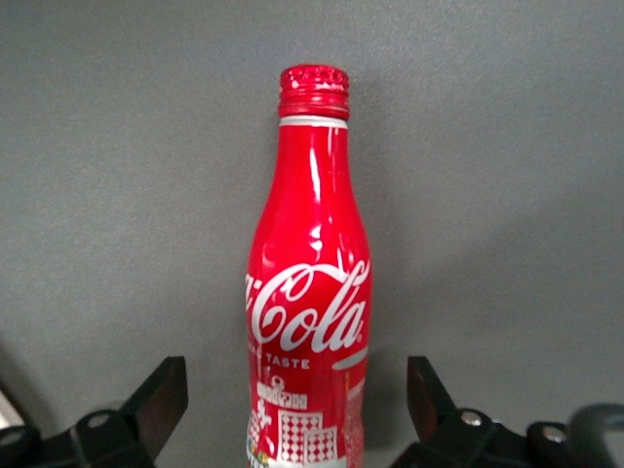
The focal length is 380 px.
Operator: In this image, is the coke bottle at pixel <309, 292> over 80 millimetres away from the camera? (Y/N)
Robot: Y.
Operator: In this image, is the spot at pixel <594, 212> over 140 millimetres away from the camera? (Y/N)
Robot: Y.
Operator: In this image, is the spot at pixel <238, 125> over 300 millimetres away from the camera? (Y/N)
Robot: N.
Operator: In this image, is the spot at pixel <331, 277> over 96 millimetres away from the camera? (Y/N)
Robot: Y.
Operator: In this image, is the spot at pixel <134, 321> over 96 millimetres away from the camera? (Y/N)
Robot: Y.
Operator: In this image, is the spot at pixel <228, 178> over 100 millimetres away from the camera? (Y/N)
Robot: Y.
